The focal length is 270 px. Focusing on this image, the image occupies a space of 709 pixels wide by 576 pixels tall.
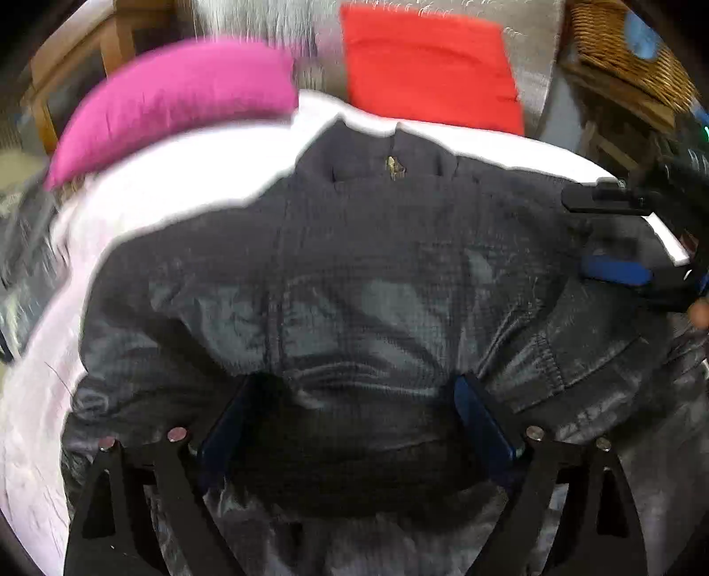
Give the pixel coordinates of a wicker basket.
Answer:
(629, 49)

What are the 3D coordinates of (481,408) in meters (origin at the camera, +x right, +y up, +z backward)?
(0.043, -0.036, -0.080)

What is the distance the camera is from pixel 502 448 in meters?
0.062

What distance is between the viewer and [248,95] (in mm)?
200

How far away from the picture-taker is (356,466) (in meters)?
0.089

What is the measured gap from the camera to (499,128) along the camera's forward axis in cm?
40.9

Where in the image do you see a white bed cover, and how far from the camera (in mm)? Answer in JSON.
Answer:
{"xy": [186, 177], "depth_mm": 231}

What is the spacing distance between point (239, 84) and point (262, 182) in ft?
0.391

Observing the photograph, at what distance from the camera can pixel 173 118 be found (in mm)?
182

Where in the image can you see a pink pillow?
(177, 98)

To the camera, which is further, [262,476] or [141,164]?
[141,164]

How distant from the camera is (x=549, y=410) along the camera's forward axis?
92 mm

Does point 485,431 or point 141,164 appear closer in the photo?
point 485,431

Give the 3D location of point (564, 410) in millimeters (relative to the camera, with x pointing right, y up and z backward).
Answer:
(96, -51, -89)

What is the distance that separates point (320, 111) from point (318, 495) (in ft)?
1.293

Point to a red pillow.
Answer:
[430, 67]

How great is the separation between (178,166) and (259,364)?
0.864 ft

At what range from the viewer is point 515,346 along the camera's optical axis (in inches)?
4.34

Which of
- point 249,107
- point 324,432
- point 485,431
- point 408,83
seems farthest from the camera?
point 408,83

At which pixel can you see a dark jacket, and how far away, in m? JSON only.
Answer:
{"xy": [355, 284], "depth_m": 0.122}

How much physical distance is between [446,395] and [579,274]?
122mm

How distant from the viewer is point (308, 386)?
0.356 feet
